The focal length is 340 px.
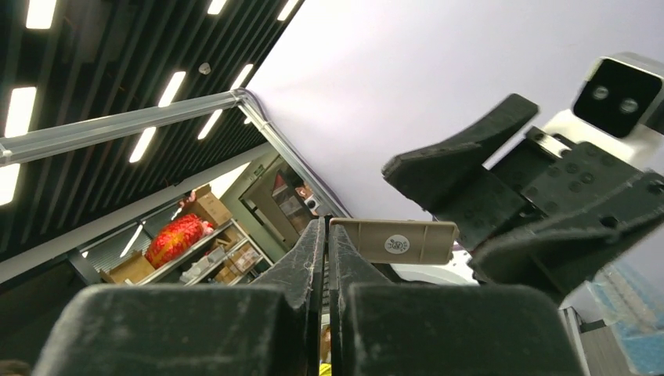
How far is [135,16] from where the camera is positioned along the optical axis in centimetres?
246.9

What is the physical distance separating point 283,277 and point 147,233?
164.06 inches

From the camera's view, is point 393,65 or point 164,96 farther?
point 164,96

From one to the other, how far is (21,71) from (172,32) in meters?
1.102

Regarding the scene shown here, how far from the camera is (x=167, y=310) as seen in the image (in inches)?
1.27

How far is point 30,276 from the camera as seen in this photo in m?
2.958

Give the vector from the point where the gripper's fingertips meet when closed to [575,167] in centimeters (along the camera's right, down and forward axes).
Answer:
(15.3, -3.0, 5.8)

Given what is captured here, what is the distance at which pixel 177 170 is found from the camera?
162.16 inches

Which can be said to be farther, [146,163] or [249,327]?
[146,163]

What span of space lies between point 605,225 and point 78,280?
4036 millimetres

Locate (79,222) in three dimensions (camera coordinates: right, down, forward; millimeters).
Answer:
(-2600, 343, 3423)

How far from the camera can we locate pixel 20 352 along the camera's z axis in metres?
2.726

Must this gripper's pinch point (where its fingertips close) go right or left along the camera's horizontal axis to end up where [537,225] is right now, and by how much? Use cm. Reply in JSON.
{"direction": "right", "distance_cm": 10.0}

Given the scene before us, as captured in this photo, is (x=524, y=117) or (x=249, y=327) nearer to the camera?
(x=249, y=327)

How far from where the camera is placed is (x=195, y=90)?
3487 millimetres

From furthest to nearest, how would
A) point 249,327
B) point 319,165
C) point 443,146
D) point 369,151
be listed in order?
point 319,165 → point 369,151 → point 443,146 → point 249,327

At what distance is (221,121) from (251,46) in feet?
3.176

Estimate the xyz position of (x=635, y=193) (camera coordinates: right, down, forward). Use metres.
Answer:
(0.156, 0.002, 0.174)

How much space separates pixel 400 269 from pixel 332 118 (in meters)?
0.442

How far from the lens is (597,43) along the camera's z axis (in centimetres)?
57.2

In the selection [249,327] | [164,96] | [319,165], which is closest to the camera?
[249,327]

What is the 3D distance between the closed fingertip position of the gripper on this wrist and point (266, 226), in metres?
4.364

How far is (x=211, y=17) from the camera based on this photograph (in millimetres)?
3016

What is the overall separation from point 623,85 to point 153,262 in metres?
3.807

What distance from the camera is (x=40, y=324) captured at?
2.887 m

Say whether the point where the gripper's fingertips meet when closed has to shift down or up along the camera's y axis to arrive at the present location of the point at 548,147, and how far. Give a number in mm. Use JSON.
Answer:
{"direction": "up", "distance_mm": 45}

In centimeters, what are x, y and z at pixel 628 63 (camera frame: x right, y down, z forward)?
(17.9, -7.6, 20.4)
